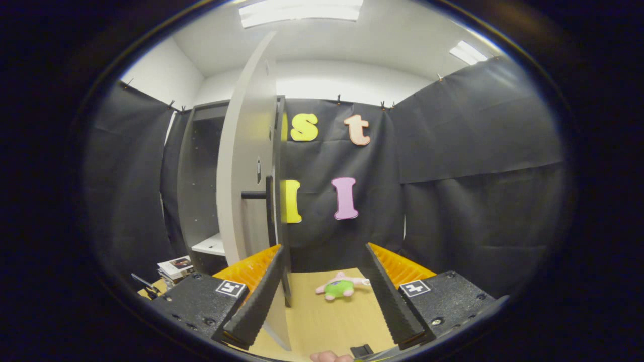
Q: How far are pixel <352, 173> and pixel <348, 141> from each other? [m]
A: Roughly 0.260 m
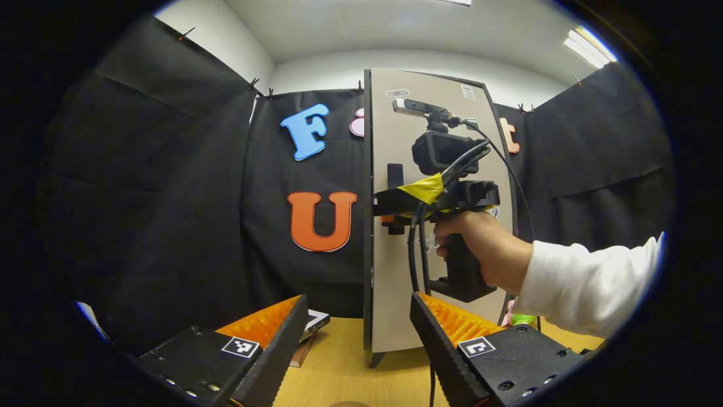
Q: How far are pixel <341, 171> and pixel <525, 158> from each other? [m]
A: Roughly 1.026 m
